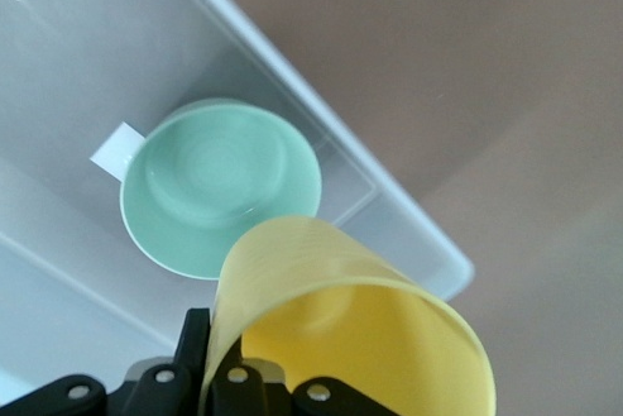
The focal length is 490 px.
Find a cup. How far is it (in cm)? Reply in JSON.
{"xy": [224, 166], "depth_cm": 33.0}
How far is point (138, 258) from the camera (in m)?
0.354
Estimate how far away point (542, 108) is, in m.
0.346
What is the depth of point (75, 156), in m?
0.313
